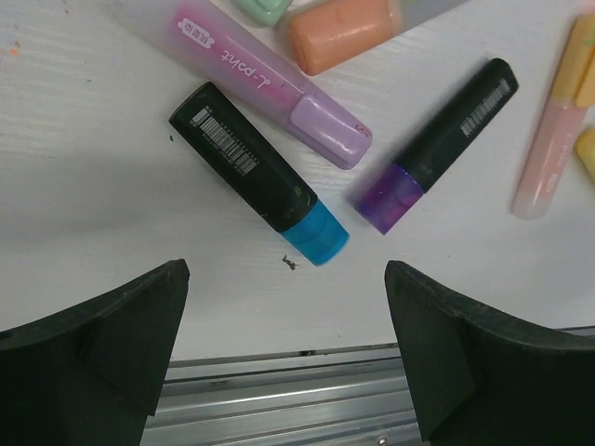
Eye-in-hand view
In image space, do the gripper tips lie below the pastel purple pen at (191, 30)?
Yes

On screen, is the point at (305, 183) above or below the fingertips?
Above

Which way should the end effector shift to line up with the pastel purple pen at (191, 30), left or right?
Left

